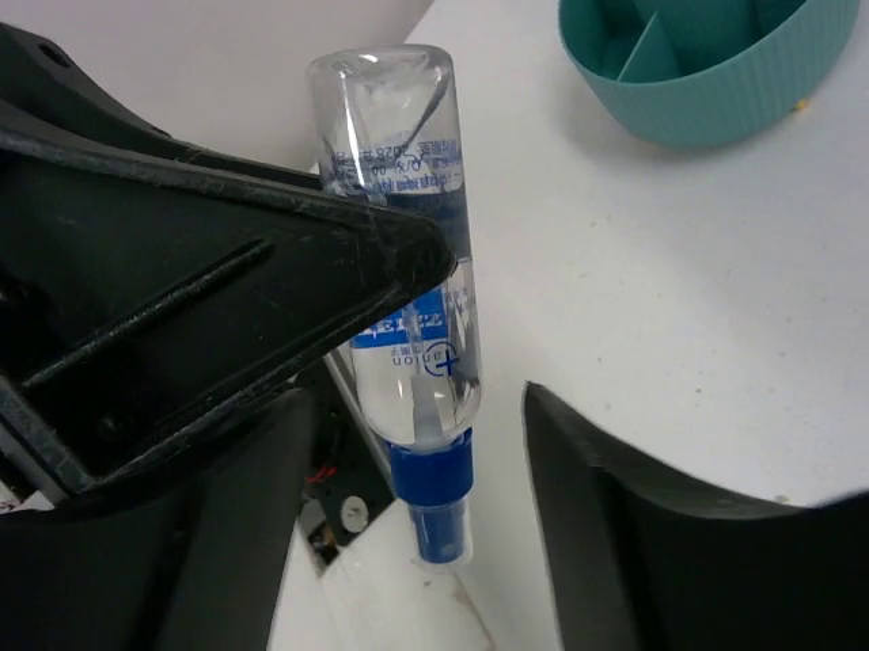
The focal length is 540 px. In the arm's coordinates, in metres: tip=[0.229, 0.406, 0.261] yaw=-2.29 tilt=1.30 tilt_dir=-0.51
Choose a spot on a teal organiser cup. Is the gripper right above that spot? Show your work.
Teal organiser cup: pixel (676, 64)
Going straight down, the gripper lands at: (418, 398)
Gap right in the picture ≈ 0.064 m
Gap up in the picture ≈ 0.220 m
Picture right, in the arm's axes = (cos(yaw), sin(yaw)) = (cos(-2.29), sin(-2.29)) = (-0.659, -0.752)
Picture up, in the arm's axes = (-sin(yaw), cos(yaw)) = (0.752, -0.659)
Move = gap right × picture right + gap up × picture up = 0.064 × (-0.659, -0.752) + 0.220 × (0.752, -0.659) = (0.123, -0.193) m
New position = tip + move = (0.229, 0.406) + (0.123, -0.193) = (0.352, 0.213) m
Distance to move = √(0.123² + (-0.193)²) = 0.229 m
Lined up (within 0.02 m)? 0.229 ≥ 0.02, so no
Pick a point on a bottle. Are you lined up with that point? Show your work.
Bottle: pixel (384, 102)
Going straight down, the gripper lands at: (418, 398)
Gap right in the picture ≈ 0.032 m (measured in the arm's xy plane; from this camera angle, the point appears left of the landing spot)
Gap up in the picture ≈ 0.047 m
Picture right, in the arm's axes = (cos(yaw), sin(yaw)) = (cos(-2.29), sin(-2.29)) = (-0.659, -0.752)
Picture up, in the arm's axes = (-sin(yaw), cos(yaw)) = (0.752, -0.659)
Move = gap right × picture right + gap up × picture up = 0.032 × (-0.659, -0.752) + 0.047 × (0.752, -0.659) = (0.014, -0.055) m
New position = tip + move = (0.229, 0.406) + (0.014, -0.055) = (0.243, 0.351) m
Distance to move = √(0.014² + (-0.055)²) = 0.057 m
Lined up (within 0.02 m)? 0.057 ≥ 0.02, so no
